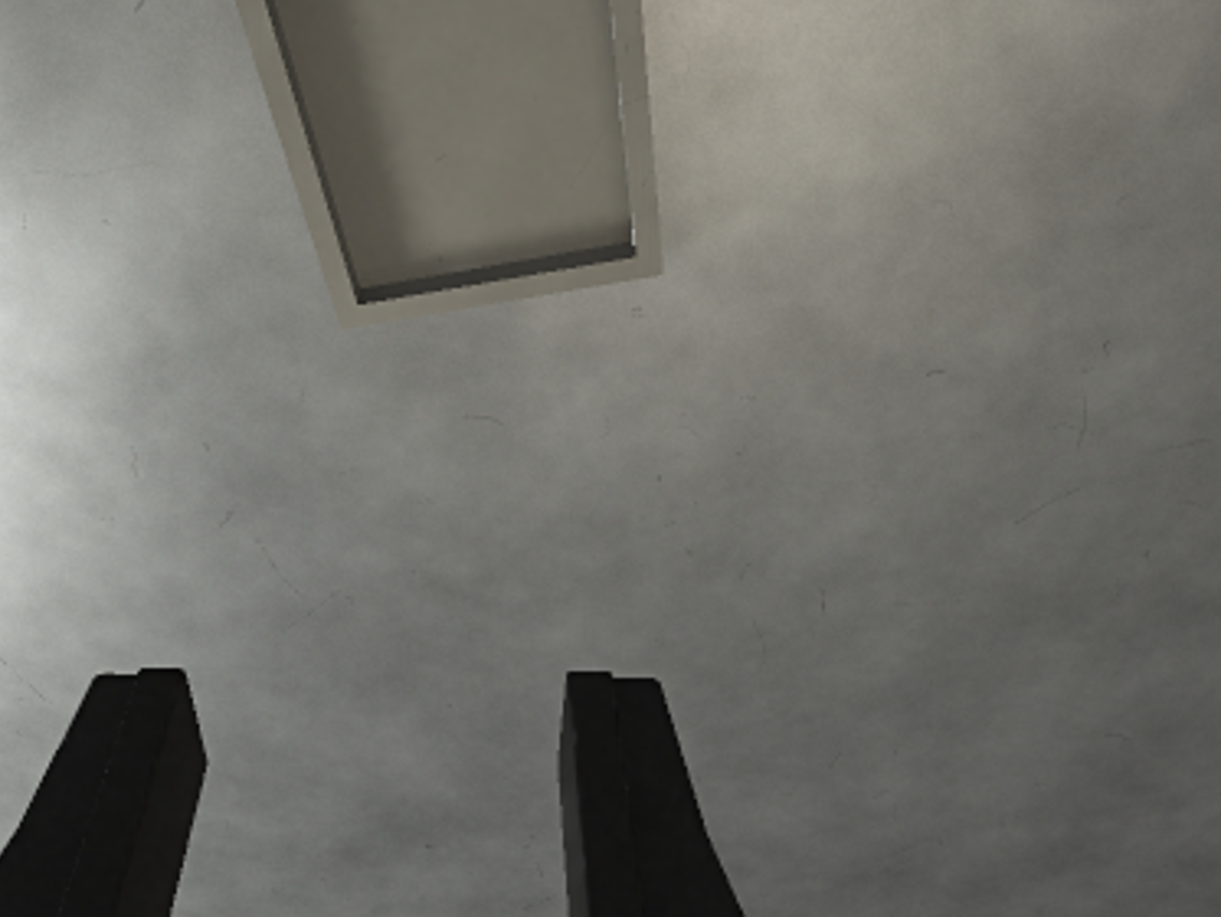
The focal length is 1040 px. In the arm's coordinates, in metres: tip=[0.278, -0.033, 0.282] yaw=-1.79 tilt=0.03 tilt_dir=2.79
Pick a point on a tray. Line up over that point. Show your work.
Tray: pixel (453, 99)
Spot straight below the gripper: (440, 63)
Gap right in the picture ~ 0.003 m
Gap up in the picture ~ -0.011 m
Picture right, in the arm's axes = (cos(yaw), sin(yaw)) = (cos(-1.79), sin(-1.79)) = (-0.217, -0.976)
Picture up, in the arm's axes = (-sin(yaw), cos(yaw)) = (0.976, -0.217)
Move = gap right * picture right + gap up * picture up = 0.003 * (-0.217, -0.976) + (-0.011) * (0.976, -0.217) = (-0.011, -0.001) m
Target = tip + move = (0.278, -0.033) + (-0.011, -0.001) = (0.267, -0.034) m
Length of the move = sqrt((-0.011)**2 + (-0.001)**2) = 0.011 m
Lined up to begin with (within 0.02 m)? 0.011 < 0.02, so yes
